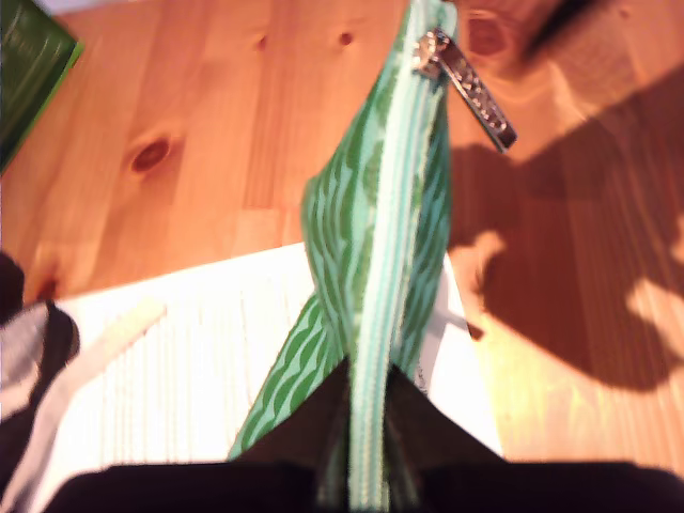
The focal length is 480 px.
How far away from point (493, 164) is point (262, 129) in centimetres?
14.6

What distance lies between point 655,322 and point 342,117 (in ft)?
0.671

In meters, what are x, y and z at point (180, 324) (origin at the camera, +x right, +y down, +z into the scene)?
(-0.095, 0.035, 0.271)

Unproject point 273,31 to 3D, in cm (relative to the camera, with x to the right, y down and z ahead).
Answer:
(-5.4, -16.4, 34.5)

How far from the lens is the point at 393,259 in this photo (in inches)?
4.21

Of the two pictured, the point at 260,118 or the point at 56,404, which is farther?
the point at 260,118

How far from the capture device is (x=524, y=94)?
0.283m

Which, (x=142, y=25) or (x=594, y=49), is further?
(x=142, y=25)

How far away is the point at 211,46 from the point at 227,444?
27.3cm

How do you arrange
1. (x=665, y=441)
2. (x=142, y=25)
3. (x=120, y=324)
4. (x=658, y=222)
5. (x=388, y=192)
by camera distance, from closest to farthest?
(x=388, y=192), (x=665, y=441), (x=658, y=222), (x=120, y=324), (x=142, y=25)

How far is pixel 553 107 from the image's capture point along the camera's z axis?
0.276 m

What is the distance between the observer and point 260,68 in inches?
13.14

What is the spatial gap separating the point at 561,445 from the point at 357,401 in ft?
0.505

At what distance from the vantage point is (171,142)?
324 millimetres

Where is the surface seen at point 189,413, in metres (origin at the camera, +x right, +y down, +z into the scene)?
(-0.082, 0.078, 0.251)

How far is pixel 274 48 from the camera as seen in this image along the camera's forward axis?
33.8 centimetres

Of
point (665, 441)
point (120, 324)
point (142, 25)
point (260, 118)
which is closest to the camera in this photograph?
point (665, 441)

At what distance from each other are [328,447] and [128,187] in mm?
282

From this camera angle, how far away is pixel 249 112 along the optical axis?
32.1 cm

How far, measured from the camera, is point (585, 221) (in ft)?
0.813

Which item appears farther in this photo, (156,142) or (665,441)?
(156,142)

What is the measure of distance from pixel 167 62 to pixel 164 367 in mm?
224

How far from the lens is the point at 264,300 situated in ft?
0.874
